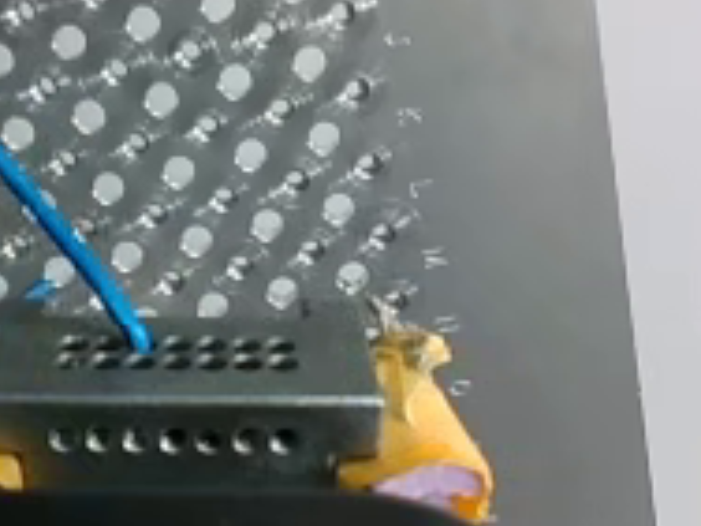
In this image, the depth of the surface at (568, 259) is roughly 13.7in.
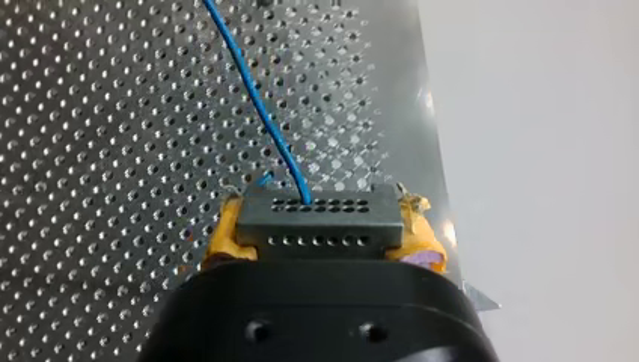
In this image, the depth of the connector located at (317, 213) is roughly 4.7in.
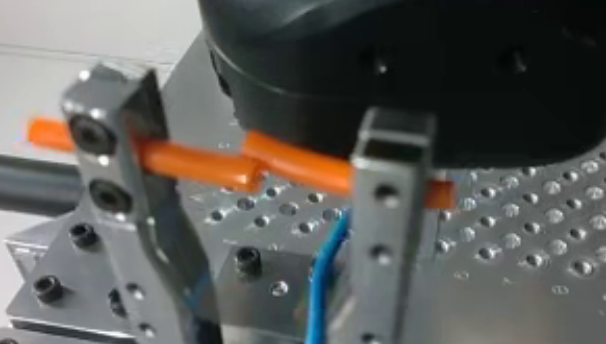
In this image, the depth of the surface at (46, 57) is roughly 67.9in.
